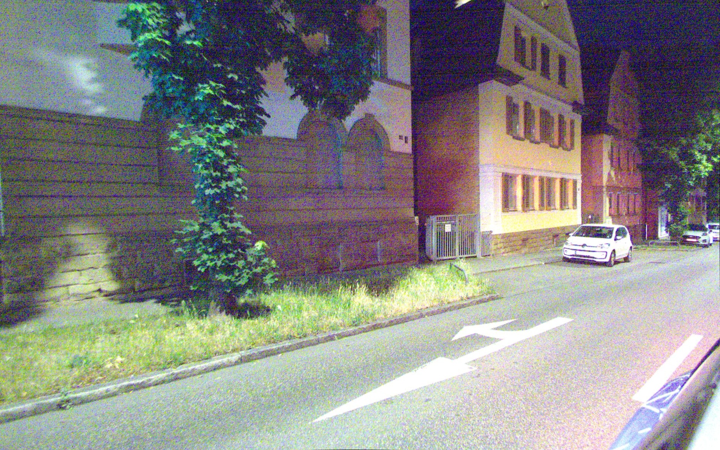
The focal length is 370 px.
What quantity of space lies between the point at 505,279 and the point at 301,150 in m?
6.02

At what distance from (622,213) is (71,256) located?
29.7 metres

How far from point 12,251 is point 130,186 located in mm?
1853

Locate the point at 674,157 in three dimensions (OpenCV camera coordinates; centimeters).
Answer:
(1861, -355, 2167)

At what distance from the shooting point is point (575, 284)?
9116mm

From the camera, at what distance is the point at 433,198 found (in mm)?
16944

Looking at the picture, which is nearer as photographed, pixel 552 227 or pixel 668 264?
pixel 668 264

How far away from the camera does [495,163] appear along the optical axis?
14.5 m

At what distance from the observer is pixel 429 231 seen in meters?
12.7

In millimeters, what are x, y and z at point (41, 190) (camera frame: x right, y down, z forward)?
(-4910, -454, 5822)

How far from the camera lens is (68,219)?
6.02m

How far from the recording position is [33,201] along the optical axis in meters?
5.74

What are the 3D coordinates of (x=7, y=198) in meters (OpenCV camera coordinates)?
(-5.17, -0.32, 5.55)

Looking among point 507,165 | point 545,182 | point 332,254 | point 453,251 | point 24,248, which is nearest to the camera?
point 24,248

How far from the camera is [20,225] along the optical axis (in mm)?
5647

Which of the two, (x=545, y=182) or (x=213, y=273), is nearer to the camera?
(x=213, y=273)

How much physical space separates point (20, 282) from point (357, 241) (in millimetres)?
6720

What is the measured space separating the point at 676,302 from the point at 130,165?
10.4m

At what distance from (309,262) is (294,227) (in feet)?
2.96

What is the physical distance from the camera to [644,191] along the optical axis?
28606mm

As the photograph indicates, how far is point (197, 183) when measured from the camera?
4548 millimetres

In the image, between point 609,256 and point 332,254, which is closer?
point 332,254

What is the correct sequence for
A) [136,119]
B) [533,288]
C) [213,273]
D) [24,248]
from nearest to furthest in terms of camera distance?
[213,273]
[24,248]
[136,119]
[533,288]
